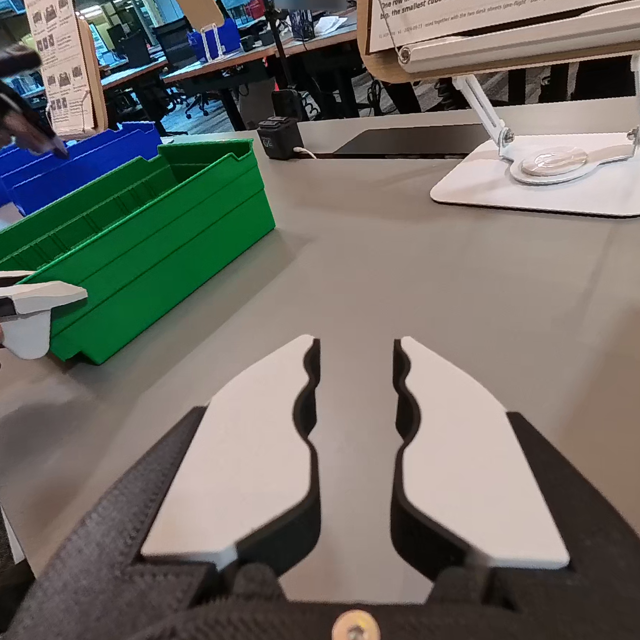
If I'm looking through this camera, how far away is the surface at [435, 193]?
461 mm
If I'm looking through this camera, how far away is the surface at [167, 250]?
443 mm
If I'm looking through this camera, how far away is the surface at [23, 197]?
777 mm
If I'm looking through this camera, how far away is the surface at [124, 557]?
62 mm
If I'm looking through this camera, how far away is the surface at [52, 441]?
346 mm
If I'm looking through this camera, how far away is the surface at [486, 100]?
425 mm
